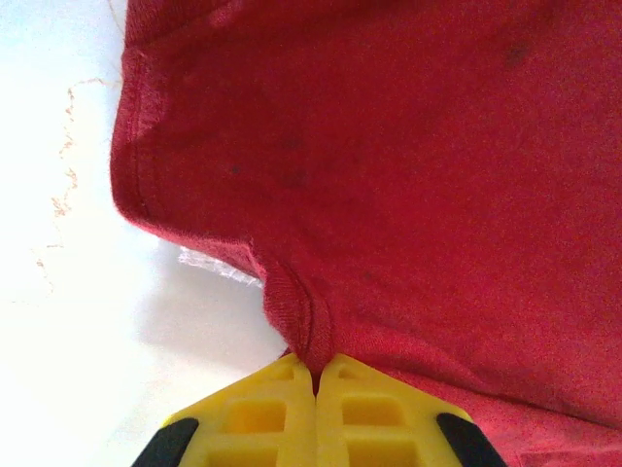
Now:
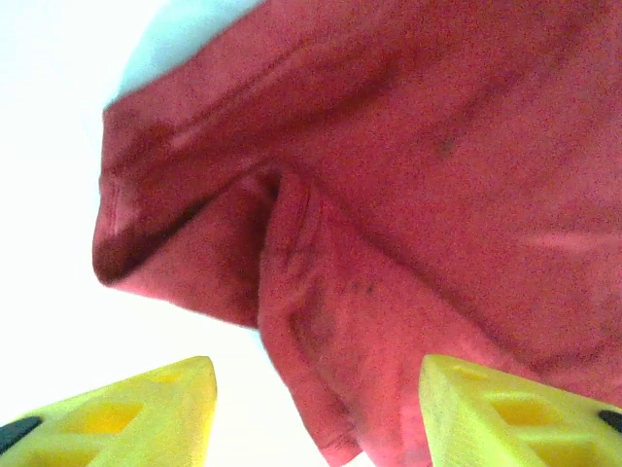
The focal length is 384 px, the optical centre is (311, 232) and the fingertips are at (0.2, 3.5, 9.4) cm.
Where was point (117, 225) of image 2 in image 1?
[142, 114]
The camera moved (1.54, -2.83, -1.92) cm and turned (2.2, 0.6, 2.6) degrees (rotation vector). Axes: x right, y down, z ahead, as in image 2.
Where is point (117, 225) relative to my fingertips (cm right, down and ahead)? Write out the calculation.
In image 1: (142, 114)
Lens distortion: small
With the camera's turn undone = (142, 114) rotated by (-2.2, -0.6, -2.6) degrees = (134, 137)
Shift in y = 137 - 225 = -88 px
Pixels from centre = 137 - 232 = -95 px
Depth = (focal length * move down - pixels from centre * move ahead) / shift = (384 * (-2.83) - (-95) * (-1.92)) / (-88) = (-1086.72 - 182.4) / (-88) = -1269.12 / (-88) = 14.4 cm
Right of the camera = (x - centre x) * depth / focal length = (117 - 311) * 14.4 / 384 = -7.3 cm
Down from the camera = (y - centre y) * depth / focal length = (225 - 232) * 14.4 / 384 = -0.3 cm
From the fingertips = (right, down, depth) - fingertips = (-7.3, -0.3, 14.4) - (0.2, 3.5, 9.4) = (-7.5, -3.8, 5.0) cm
Between the fingers? no
